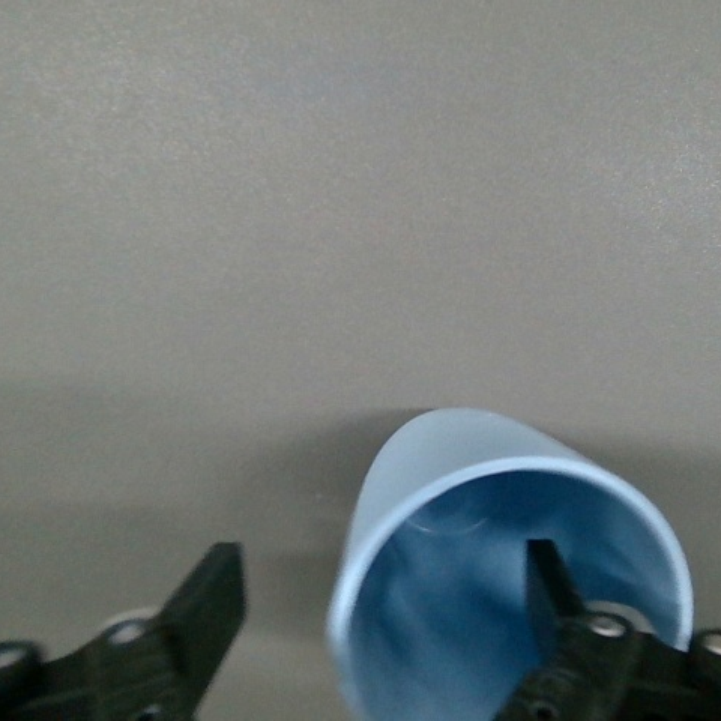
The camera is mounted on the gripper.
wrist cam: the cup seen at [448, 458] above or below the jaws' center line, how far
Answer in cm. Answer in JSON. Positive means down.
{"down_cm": -4.0}
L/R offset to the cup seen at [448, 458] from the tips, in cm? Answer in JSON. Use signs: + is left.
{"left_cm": -1.7}
